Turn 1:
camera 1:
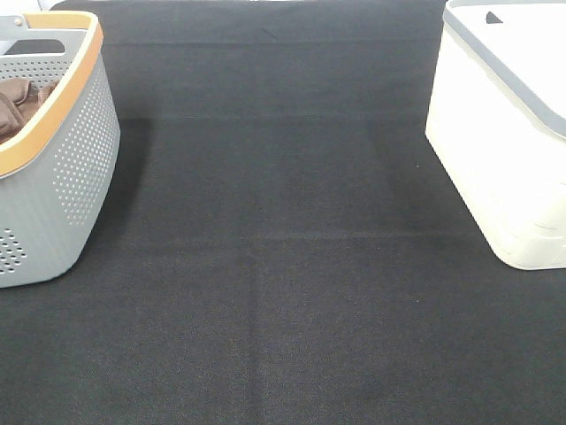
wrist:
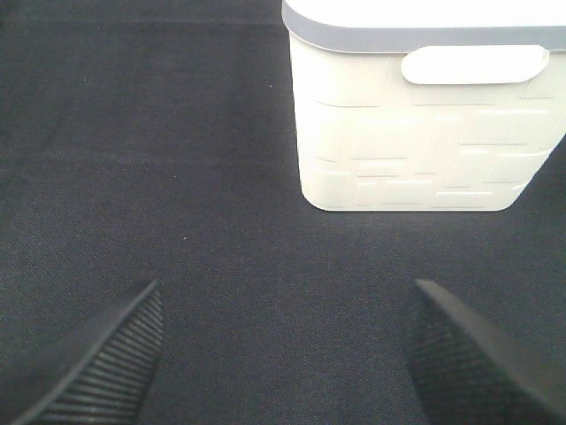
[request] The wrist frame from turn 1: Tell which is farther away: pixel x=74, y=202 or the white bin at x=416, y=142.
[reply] Pixel x=74, y=202
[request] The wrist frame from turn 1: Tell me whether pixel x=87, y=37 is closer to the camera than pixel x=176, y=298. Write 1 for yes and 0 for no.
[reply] 0
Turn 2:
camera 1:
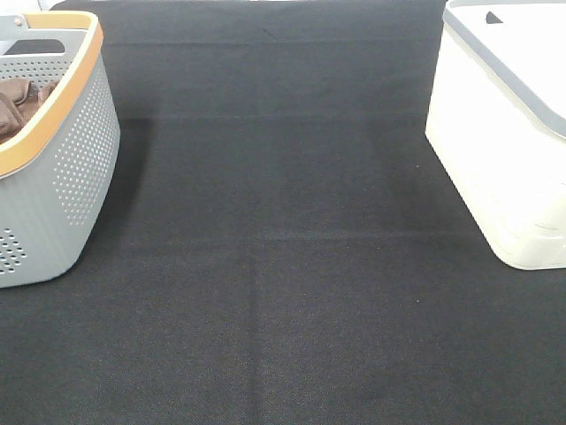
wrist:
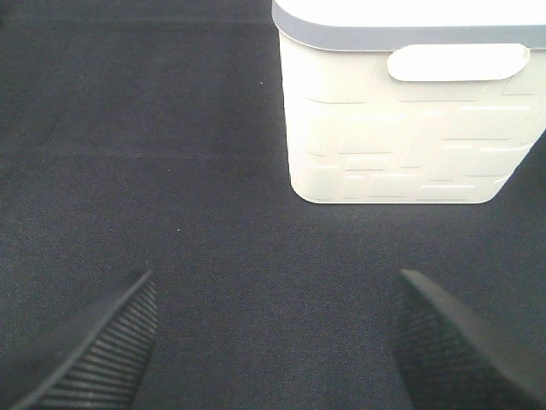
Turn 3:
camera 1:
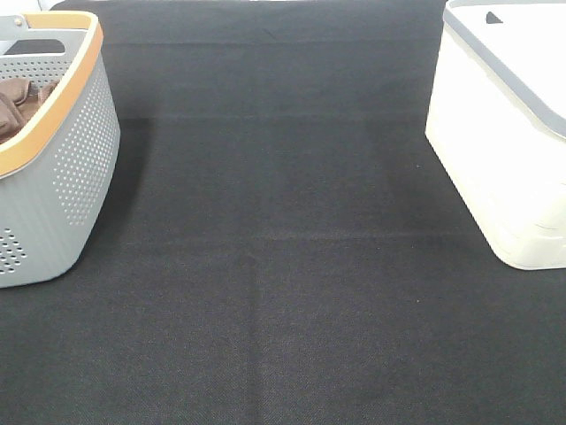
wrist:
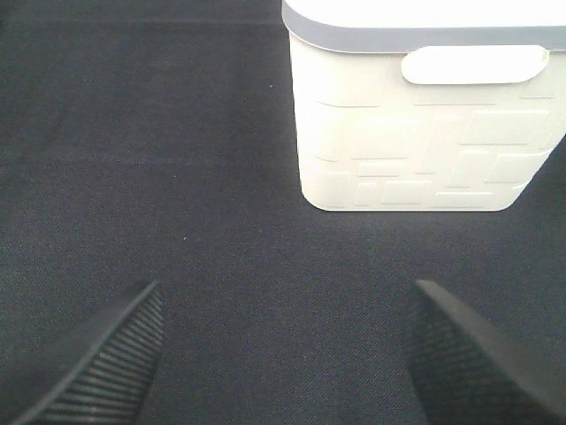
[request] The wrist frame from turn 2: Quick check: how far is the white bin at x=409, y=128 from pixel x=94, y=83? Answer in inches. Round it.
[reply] 16 in
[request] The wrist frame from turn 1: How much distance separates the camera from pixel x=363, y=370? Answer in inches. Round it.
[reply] 14 in
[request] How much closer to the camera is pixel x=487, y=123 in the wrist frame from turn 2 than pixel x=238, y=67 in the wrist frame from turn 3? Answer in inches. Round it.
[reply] 10 in
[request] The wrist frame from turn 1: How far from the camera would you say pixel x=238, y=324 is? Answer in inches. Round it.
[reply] 14 in
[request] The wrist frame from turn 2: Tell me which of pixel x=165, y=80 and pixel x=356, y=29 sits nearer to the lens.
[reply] Pixel x=356, y=29
